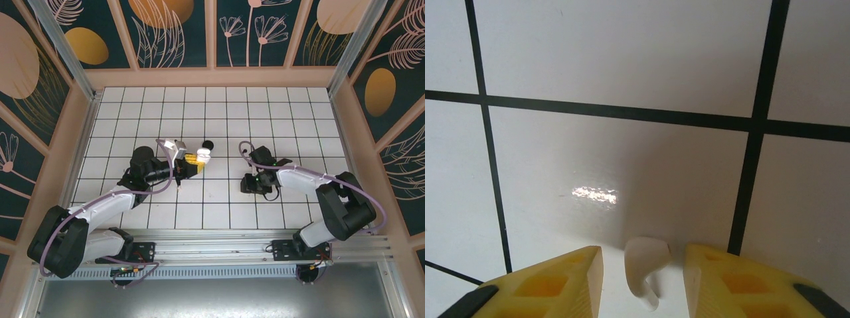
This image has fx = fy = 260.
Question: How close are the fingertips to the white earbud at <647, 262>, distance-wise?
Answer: 0.1 inches

